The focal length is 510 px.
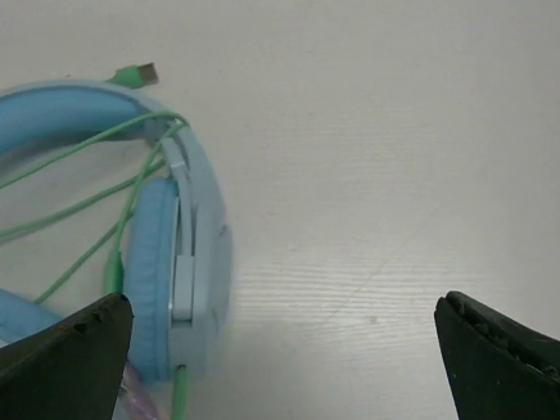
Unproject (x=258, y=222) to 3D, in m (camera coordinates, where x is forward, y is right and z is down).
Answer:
(0.350, -0.014, 0.009)

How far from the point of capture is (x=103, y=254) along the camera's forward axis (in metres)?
0.342

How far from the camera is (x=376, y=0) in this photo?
0.395 meters

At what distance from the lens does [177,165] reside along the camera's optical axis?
271 millimetres

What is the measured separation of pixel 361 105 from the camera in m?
0.373

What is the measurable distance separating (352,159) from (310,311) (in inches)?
4.40

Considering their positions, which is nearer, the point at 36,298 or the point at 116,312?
the point at 116,312

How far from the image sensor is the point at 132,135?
14.10 inches

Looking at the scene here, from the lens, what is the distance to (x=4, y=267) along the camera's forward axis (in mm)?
337

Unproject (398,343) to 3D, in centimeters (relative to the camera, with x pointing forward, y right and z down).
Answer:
(33.4, 7.9, 8.9)

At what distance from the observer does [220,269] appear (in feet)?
0.861

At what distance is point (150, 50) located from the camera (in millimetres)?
377

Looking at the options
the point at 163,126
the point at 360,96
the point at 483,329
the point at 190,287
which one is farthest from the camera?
the point at 360,96

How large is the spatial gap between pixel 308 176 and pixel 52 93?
0.176 m

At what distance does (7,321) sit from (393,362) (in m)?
0.230

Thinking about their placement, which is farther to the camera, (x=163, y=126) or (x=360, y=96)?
(x=360, y=96)

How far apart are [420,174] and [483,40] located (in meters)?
0.123

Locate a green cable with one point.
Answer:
(55, 216)
